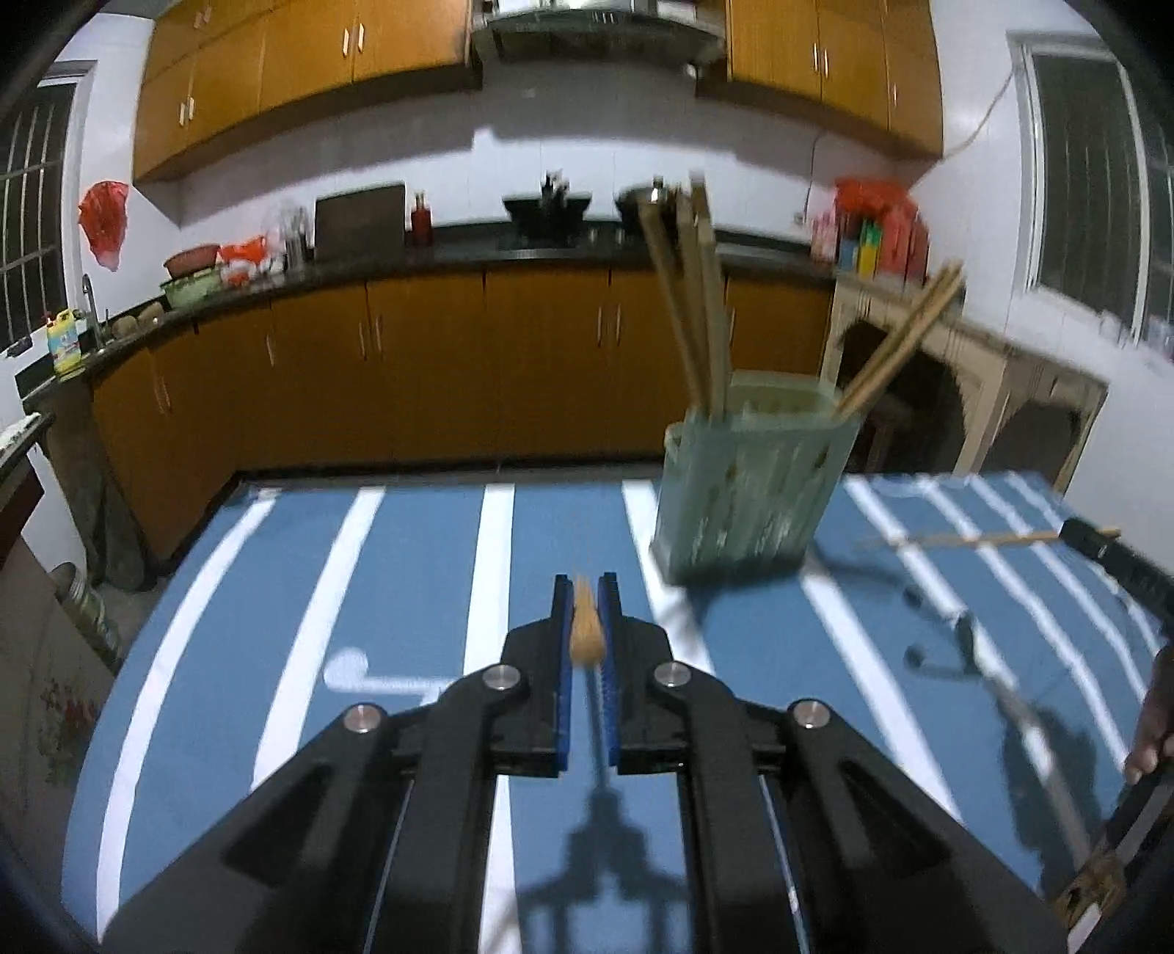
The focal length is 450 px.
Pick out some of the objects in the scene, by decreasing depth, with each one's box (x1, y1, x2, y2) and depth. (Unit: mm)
1. red sauce bottle: [410, 192, 433, 247]; 1535 mm
2. red plastic bag: [835, 178, 918, 221]; 1440 mm
3. red plastic bag: [219, 235, 267, 266]; 1423 mm
4. green plastic basket: [652, 371, 861, 584]; 292 mm

